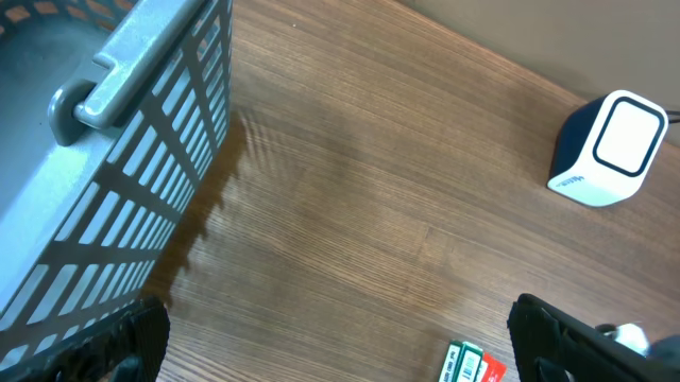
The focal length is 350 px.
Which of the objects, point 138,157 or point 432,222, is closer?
point 138,157

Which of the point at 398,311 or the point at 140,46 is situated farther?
the point at 398,311

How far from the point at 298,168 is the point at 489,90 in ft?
0.95

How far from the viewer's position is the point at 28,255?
10.5cm

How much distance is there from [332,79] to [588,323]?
444 mm

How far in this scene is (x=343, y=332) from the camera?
14.55 inches

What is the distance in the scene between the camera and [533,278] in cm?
42.7

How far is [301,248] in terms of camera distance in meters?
0.38

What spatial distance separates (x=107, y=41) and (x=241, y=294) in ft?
0.97

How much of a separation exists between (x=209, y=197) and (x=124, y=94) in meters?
0.28

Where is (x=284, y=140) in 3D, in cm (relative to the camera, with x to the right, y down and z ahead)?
(-6.6, -6.0, 40.4)

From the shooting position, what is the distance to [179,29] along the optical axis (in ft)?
0.41

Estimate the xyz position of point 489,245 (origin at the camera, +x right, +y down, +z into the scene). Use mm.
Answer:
(183, 66, 425)

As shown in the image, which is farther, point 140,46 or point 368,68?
point 368,68

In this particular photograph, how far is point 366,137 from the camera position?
16.72 inches

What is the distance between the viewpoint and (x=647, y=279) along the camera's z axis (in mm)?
458

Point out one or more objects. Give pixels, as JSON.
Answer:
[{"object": "basket", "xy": [139, 126]}]

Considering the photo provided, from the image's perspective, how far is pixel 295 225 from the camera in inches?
15.16
